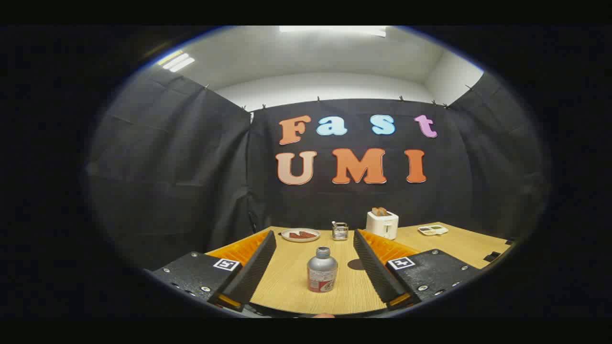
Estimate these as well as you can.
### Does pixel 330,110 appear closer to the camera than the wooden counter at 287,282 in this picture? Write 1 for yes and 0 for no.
0

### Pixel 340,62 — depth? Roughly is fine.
1410mm

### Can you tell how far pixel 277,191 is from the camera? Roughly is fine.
1245mm

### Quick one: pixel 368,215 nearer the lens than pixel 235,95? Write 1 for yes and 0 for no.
1

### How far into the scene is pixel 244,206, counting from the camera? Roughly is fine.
1199mm

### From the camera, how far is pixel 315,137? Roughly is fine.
1193mm

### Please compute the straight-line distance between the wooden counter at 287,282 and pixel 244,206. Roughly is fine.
962mm

